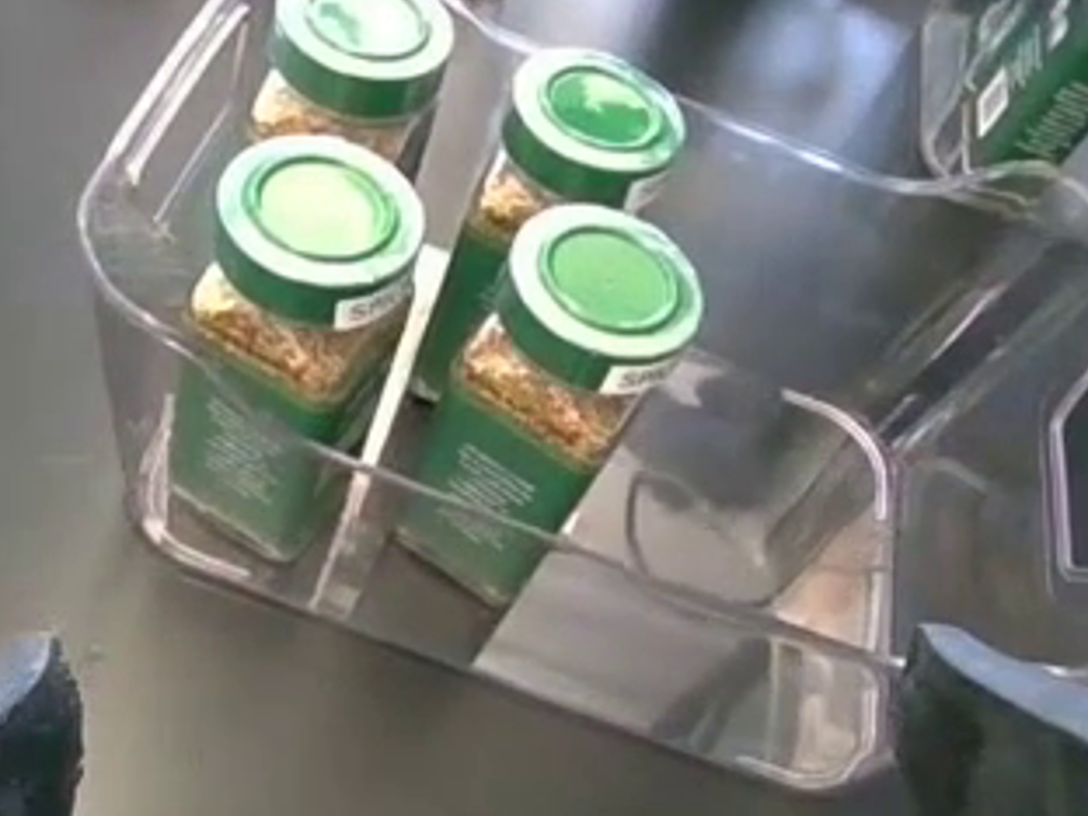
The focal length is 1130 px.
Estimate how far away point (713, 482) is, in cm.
36.8
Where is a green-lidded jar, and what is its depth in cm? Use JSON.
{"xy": [298, 298], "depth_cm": 23.1}
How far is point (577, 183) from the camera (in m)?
0.269
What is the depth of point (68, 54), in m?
0.414
